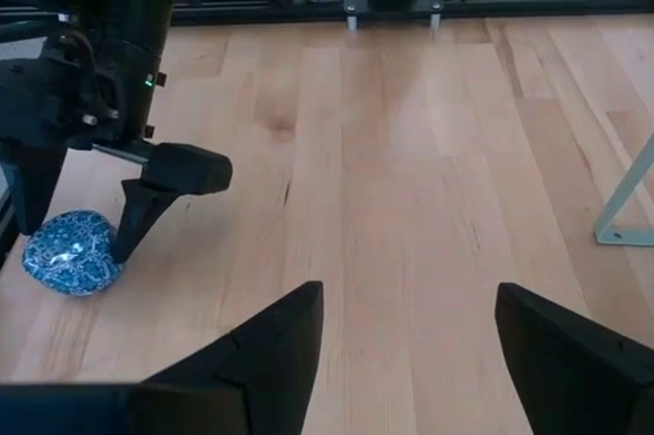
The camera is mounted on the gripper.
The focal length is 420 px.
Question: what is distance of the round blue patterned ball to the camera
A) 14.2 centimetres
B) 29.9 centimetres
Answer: B) 29.9 centimetres

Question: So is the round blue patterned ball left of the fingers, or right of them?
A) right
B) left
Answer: B) left

